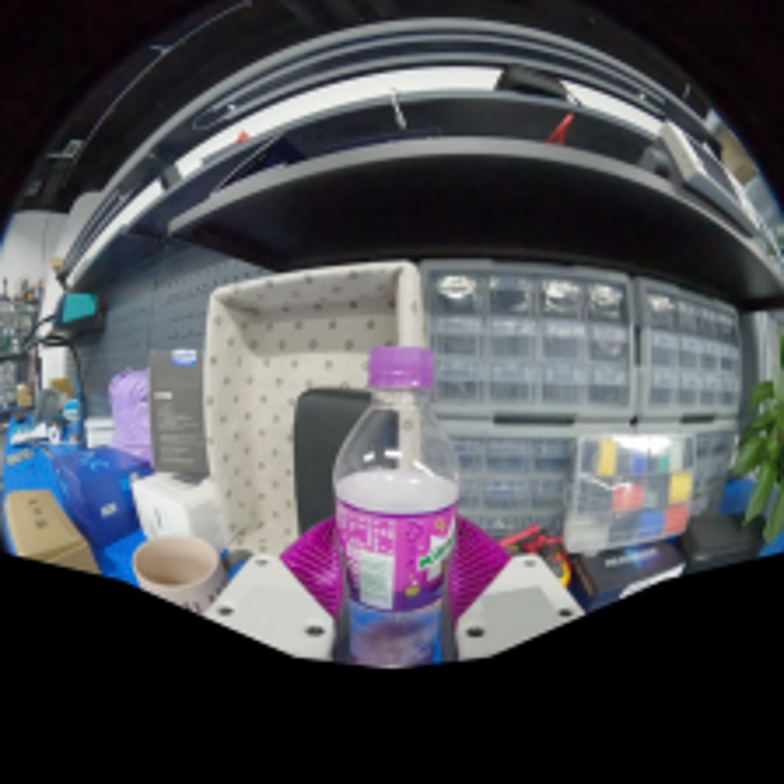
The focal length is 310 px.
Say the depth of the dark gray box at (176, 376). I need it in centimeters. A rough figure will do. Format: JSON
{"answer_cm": 37}
